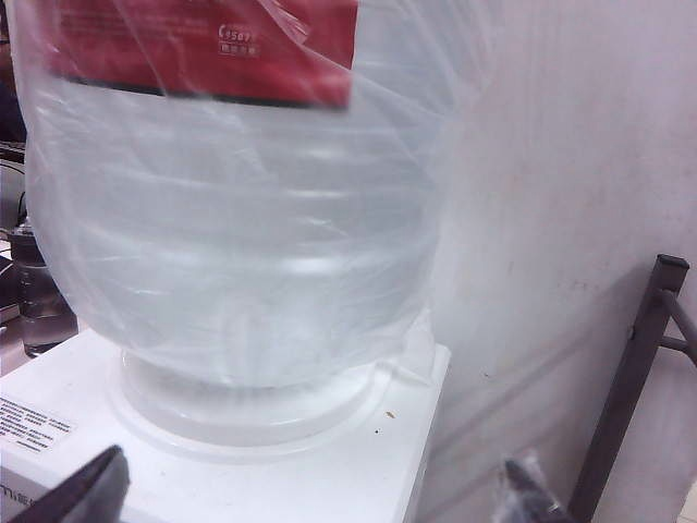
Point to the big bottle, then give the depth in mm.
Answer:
(229, 207), 227 mm

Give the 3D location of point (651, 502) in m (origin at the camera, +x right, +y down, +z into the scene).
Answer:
(0.283, 0.231, 0.471)

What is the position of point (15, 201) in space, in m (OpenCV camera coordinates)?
(-0.655, -0.114, 0.960)

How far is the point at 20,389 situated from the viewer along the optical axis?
0.336 m

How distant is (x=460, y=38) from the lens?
240 millimetres

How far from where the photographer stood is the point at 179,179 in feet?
0.735

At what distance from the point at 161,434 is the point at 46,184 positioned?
0.165 metres

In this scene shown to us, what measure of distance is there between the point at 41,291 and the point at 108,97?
55.5cm

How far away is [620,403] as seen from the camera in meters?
0.425

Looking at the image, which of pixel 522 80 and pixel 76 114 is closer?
pixel 76 114

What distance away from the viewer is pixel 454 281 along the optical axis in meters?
0.467

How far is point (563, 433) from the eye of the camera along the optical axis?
48.1cm

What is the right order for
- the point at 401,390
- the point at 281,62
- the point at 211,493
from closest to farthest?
the point at 281,62 < the point at 211,493 < the point at 401,390

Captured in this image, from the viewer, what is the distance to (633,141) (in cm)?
37.9

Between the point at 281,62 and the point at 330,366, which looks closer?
the point at 281,62

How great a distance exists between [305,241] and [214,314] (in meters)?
0.061

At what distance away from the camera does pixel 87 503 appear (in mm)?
79

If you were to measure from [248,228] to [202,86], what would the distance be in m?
0.064

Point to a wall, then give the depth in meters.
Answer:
(565, 217), 0.414 meters
